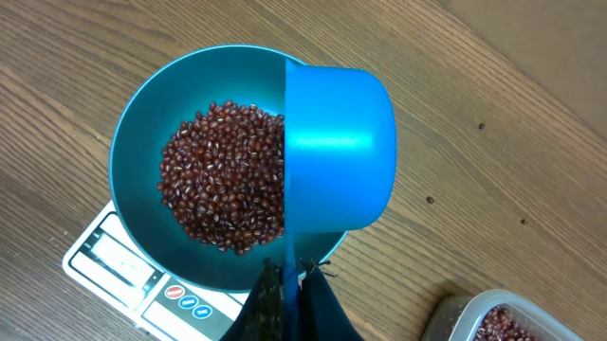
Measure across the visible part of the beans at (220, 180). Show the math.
True size ~ 12.1 cm
Endpoints: (220, 104), (220, 250)
Size in the image = 250 - 104 = 146 px
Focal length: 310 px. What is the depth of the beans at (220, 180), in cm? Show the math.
Depth = focal length * true size / size in the image = 310 * 12.1 / 146 = 25.7 cm
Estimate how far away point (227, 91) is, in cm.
25.5
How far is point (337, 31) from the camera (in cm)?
35.2
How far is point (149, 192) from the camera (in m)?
0.229
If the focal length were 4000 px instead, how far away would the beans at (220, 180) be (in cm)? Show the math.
Depth = focal length * true size / size in the image = 4000 * 12.1 / 146 = 331.5 cm
